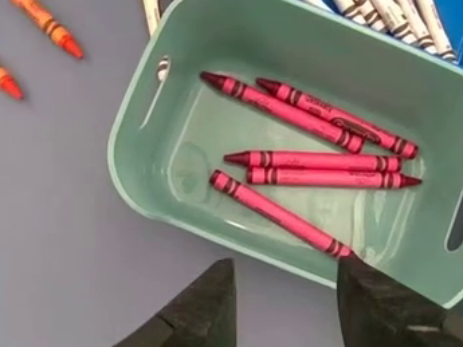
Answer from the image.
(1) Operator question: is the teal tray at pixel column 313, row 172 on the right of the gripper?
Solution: yes
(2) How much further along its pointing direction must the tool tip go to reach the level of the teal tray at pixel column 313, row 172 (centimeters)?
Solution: approximately 12.0 centimeters
